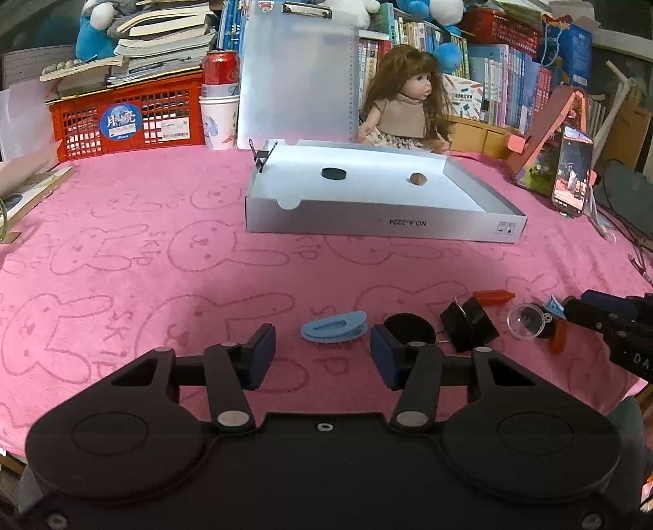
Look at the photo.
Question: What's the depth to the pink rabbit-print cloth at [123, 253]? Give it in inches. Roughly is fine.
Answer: Roughly 9 in.

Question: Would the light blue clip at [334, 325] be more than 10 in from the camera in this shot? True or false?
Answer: false

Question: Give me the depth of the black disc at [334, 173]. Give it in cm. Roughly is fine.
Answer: Maybe 39 cm.

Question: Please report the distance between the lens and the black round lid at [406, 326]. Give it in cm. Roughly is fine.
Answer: I'd estimate 18 cm.

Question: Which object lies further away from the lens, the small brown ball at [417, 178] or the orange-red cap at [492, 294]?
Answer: The small brown ball is farther.

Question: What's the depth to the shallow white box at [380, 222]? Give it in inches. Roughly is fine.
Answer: 11 in, roughly.

